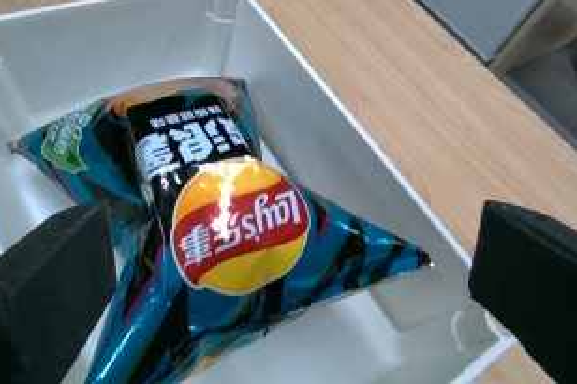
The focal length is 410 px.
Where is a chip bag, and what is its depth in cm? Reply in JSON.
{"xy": [251, 251], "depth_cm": 16.1}
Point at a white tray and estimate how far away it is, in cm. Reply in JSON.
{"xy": [381, 354], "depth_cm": 25.1}
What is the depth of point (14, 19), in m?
0.234
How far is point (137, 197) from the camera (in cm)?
22.0
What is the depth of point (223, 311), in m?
0.159
